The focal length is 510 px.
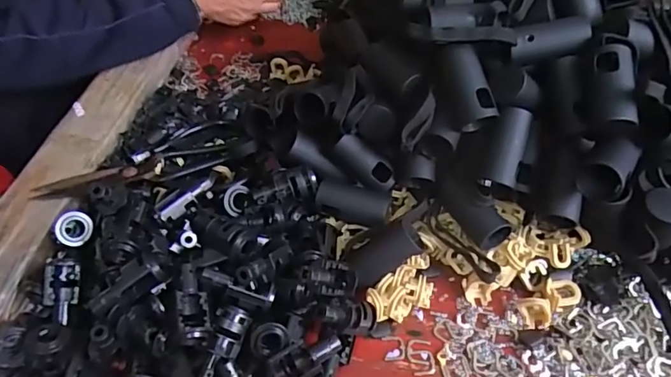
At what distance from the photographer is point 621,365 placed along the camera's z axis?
1.189 ft

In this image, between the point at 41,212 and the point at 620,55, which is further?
the point at 41,212

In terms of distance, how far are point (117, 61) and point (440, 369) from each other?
47.1cm

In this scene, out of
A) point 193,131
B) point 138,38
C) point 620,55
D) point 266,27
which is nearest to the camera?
point 620,55

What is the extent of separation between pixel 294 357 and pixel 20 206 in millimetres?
291

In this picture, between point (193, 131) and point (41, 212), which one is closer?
point (41, 212)

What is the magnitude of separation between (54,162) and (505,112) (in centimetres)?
41.0

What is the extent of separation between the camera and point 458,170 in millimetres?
413

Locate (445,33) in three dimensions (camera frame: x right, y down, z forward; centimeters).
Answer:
(8.1, -11.4, 37.1)

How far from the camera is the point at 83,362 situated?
361 millimetres

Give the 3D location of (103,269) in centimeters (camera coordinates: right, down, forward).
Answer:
(-16.5, 5.8, 35.9)

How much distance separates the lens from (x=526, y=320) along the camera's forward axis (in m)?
0.39

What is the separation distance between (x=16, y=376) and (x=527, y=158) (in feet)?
1.36

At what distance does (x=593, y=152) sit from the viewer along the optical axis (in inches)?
14.77

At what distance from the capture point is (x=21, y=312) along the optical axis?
40.4 cm

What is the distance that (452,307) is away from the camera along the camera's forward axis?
40.4 centimetres

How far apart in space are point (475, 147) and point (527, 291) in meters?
0.12

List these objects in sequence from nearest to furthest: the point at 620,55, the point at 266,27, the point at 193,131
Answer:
the point at 620,55 → the point at 193,131 → the point at 266,27

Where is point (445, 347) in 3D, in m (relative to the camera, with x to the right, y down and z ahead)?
(0.083, 0.120, 0.382)

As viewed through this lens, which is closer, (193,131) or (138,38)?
(193,131)

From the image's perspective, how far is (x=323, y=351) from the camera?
34.9 cm

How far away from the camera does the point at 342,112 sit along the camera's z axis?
398 millimetres

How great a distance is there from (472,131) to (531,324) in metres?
0.16
